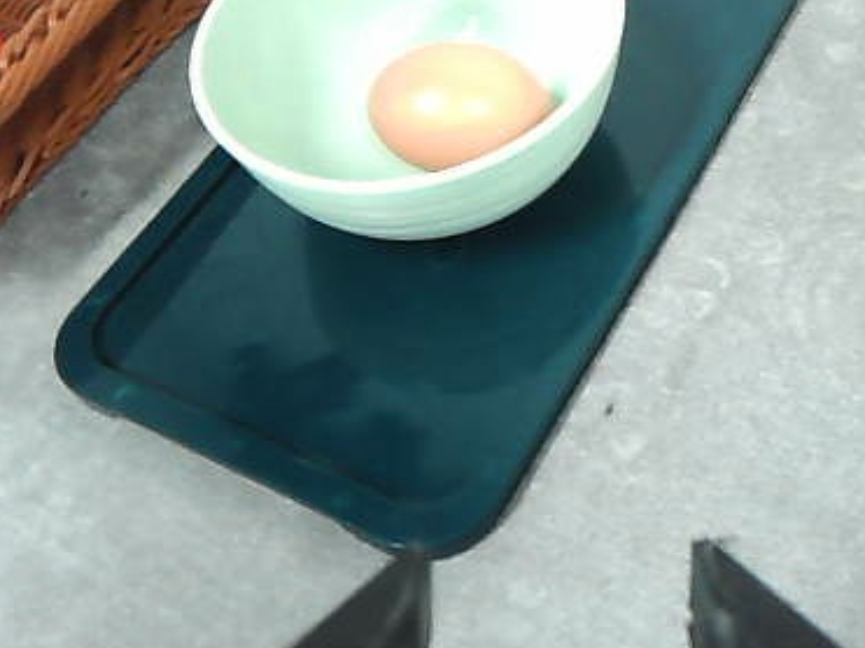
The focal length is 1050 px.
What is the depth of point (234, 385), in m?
0.33
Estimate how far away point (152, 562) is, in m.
0.30
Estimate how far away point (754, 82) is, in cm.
37.4
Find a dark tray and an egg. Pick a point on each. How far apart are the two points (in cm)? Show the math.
Dark tray: at (383, 381), depth: about 32.1 cm
Egg: at (451, 101), depth: about 33.2 cm
Difference in the image plane: about 9.0 cm
Depth difference = 33.2 - 32.1 = 1.1 cm
Total distance = sqrt(difference in the image plane^2 + depth difference^2) = sqrt(9.0^2 + 1.1^2) = 9.1 cm
